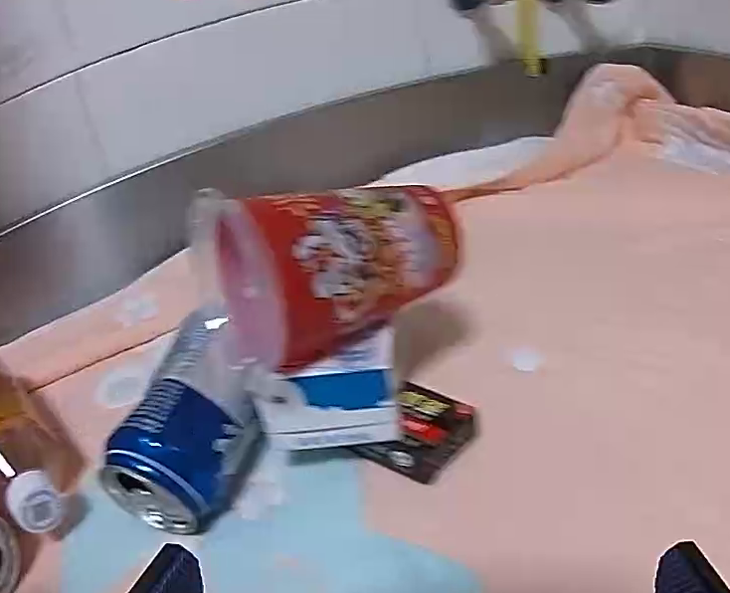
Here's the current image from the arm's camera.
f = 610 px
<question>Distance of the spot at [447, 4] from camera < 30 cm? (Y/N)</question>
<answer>N.</answer>
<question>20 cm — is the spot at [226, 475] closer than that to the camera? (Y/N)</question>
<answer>N.</answer>
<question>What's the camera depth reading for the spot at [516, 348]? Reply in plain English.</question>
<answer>About 36.1 cm from the camera.</answer>
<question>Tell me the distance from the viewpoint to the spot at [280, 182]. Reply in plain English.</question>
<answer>About 56.8 cm from the camera.</answer>
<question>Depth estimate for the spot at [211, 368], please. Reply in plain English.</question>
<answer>It's roughly 29.4 cm from the lens.</answer>
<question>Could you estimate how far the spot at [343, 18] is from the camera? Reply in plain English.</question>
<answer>Its depth is about 55.1 cm.</answer>
